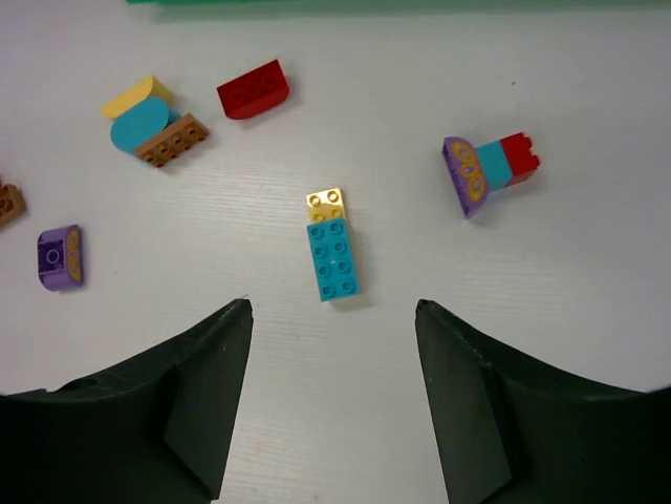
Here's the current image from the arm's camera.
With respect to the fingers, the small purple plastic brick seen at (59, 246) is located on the left.
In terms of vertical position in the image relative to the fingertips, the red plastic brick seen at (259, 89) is further up.
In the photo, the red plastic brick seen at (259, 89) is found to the left of the gripper.
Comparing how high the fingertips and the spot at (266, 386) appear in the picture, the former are higher.
